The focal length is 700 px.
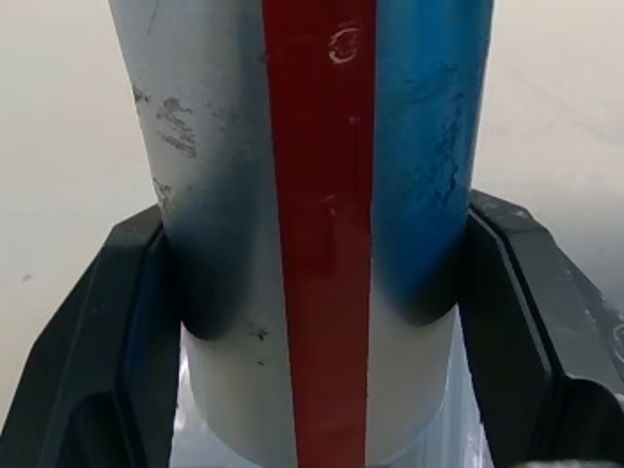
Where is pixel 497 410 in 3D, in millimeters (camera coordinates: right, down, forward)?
(25, 24, 98)

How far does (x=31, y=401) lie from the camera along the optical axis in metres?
0.076

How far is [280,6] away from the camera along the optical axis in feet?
0.226

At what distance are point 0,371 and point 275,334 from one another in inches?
5.09

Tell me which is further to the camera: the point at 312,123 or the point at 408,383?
the point at 408,383

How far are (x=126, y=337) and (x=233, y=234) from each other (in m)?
0.018

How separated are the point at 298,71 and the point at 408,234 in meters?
0.030

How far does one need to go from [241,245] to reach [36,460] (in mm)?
35

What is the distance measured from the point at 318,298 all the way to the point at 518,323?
0.026 m

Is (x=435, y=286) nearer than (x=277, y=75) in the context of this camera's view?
No

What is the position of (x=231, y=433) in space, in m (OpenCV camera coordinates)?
(-0.014, 0.035, 0.124)

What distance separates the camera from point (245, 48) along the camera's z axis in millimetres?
72

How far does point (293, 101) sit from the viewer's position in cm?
7.6

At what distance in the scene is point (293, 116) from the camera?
7.7cm

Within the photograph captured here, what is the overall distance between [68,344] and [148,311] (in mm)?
12

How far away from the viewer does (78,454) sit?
75mm

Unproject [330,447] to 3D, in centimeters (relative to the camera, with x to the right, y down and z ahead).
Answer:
(0.3, 3.5, 11.6)

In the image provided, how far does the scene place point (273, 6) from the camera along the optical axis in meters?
0.069

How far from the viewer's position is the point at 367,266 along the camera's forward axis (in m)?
0.094

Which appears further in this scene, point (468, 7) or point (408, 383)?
point (408, 383)

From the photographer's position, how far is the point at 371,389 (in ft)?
0.364
